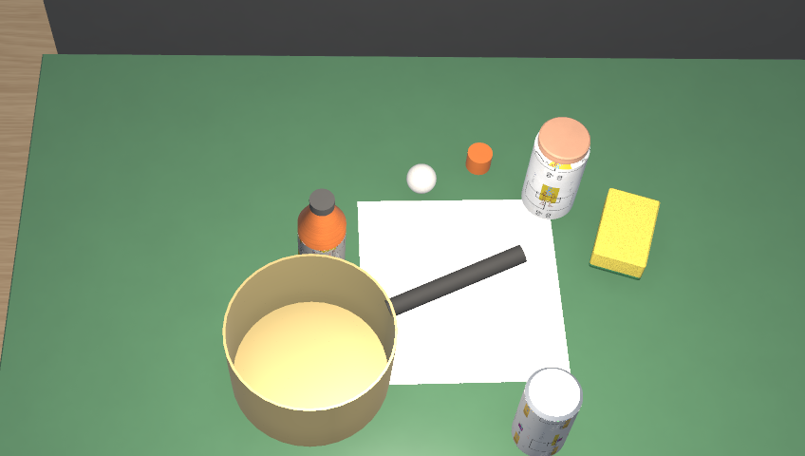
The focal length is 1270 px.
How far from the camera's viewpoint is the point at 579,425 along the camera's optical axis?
1533 millimetres

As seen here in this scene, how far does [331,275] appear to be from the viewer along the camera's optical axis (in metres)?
1.534

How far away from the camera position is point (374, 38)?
6.329 ft

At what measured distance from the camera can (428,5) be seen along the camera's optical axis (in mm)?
1868

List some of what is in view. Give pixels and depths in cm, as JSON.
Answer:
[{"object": "bottle", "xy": [322, 226], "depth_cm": 149.3}, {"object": "can", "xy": [547, 411], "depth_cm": 140.8}]

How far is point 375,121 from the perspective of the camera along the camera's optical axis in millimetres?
1748

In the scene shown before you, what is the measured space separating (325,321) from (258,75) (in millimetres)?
398

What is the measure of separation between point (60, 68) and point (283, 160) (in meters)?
0.346

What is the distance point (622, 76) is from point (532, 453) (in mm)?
600

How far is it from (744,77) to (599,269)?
403mm

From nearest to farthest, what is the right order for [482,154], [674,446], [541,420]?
[541,420] < [674,446] < [482,154]

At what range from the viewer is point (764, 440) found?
1.537m

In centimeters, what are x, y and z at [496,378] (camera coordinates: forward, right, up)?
(155.8, 11.5, -18.5)

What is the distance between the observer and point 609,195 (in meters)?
1.662

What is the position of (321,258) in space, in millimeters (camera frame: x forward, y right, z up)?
(1504, -96, -37)

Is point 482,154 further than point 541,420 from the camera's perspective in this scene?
Yes

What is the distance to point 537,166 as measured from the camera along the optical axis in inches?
62.83

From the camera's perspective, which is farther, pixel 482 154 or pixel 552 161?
pixel 482 154
